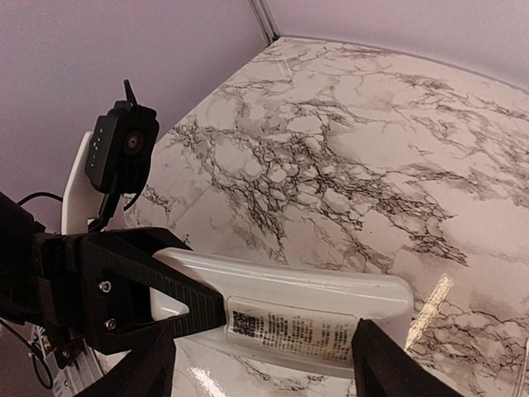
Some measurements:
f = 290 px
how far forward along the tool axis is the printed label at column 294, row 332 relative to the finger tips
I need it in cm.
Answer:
1 cm
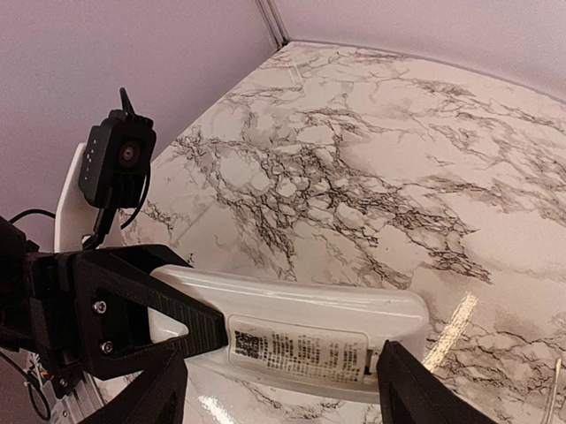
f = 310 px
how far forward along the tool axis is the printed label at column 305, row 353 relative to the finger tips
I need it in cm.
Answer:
1 cm
